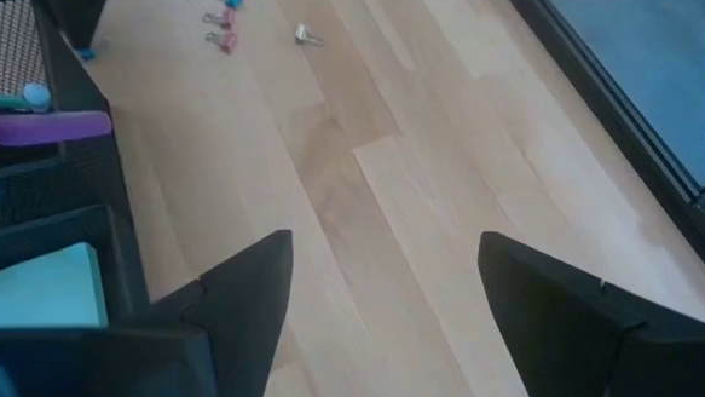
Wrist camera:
At what distance from the camera does the spot at pixel (357, 289) appear? A rough figure will do. Use a full sentence. The spot at pixel (357, 289) is at a depth of 27cm.
At what distance from the camera does the spot at pixel (537, 322) appear? A rough figure will do. Use a full sentence. The spot at pixel (537, 322) is at a depth of 8cm.
At what distance from the camera does the spot at pixel (283, 96) appear? A rough figure will do. Use a full sentence. The spot at pixel (283, 96) is at a depth of 32cm.
At what distance from the camera does the spot at pixel (416, 1) appear? A rough figure will do. Use a full sentence. The spot at pixel (416, 1) is at a depth of 38cm.
